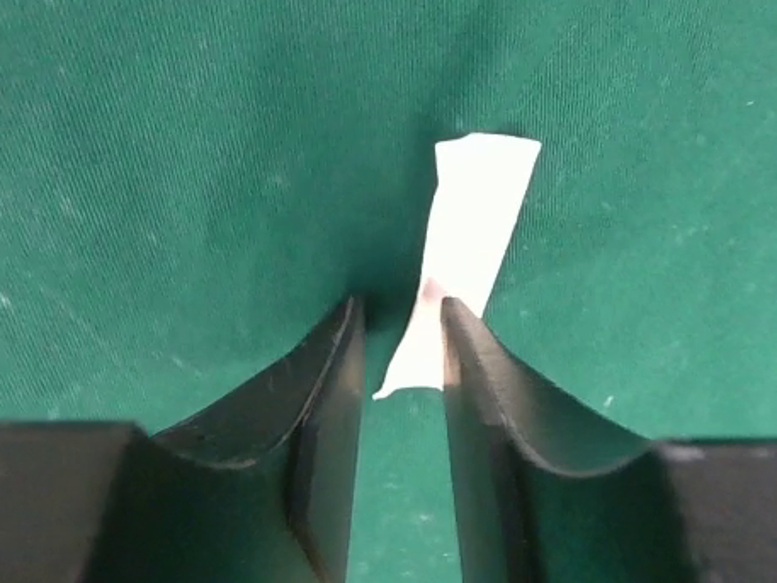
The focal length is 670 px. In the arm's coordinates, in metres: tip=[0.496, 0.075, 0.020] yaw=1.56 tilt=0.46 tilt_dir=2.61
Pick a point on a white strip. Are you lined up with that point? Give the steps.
White strip: pixel (485, 170)
Where the gripper would land: (396, 304)
Gap right in the picture ~ 0.019 m
Gap up in the picture ~ 0.032 m
Picture right, in the arm's axes = (cos(yaw), sin(yaw)) = (cos(1.56), sin(1.56)) = (0.011, 1.000)
Picture up, in the arm's axes = (-sin(yaw), cos(yaw)) = (-1.000, 0.011)
Move = gap right * picture right + gap up * picture up = 0.019 * (0.011, 1.000) + 0.032 * (-1.000, 0.011) = (-0.032, 0.019) m
Goal = tip + move = (0.496, 0.075) + (-0.032, 0.019) = (0.464, 0.094) m
Length of the move = sqrt((-0.032)**2 + 0.019**2) = 0.037 m
Lined up (within 0.02 m)? 0.037 >= 0.02, so no
